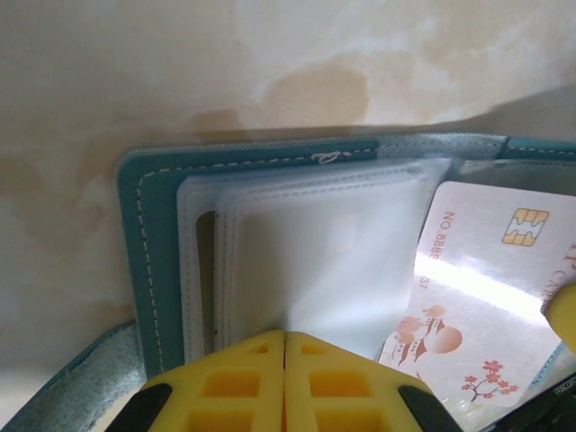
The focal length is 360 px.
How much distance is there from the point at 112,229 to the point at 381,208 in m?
0.06

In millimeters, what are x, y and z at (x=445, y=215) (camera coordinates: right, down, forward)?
(43, -1, 94)

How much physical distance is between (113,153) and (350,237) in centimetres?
5.4

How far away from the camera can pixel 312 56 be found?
6.9 centimetres

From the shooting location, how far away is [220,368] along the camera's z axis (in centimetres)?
7.1

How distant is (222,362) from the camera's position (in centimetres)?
7.3

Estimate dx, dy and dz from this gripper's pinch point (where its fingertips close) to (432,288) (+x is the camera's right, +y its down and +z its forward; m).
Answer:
(0.045, -0.013, 0.013)

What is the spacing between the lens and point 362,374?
7.0cm

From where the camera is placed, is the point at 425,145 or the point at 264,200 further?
the point at 425,145

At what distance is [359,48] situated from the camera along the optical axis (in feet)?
0.24

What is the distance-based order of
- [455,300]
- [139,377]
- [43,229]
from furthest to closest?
[455,300], [139,377], [43,229]

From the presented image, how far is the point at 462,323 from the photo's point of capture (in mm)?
114

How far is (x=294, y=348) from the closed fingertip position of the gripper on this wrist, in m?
0.02

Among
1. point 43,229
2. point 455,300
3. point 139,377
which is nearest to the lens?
point 43,229

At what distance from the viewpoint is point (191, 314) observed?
79 mm

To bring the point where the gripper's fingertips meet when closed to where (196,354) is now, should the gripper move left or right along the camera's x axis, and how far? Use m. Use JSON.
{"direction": "left", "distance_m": 0.021}

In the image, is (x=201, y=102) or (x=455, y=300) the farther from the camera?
(x=455, y=300)

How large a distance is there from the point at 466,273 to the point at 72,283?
0.10m

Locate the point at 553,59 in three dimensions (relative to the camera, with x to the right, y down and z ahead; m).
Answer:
(0.079, -0.046, 0.102)

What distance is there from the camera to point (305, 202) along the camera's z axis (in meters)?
0.07

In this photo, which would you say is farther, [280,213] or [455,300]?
[455,300]

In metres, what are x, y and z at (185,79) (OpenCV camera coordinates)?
(-0.017, -0.024, 0.061)

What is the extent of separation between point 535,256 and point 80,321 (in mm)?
119

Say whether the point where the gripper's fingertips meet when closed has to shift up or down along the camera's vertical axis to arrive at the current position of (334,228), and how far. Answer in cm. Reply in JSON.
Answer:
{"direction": "up", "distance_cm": 3.2}

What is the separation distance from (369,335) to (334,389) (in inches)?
1.55

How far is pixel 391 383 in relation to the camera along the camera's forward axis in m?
0.07
